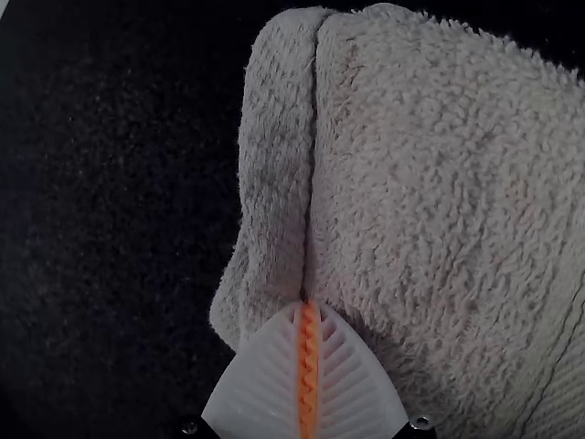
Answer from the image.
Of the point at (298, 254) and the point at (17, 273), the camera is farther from the point at (17, 273).
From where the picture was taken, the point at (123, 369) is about one hundred sixty-eight millimetres away.
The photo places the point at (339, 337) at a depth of one hundred twenty-three millimetres.
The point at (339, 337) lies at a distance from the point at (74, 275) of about one hundred twenty millimetres.
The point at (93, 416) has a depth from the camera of one hundred seventy-nine millimetres.
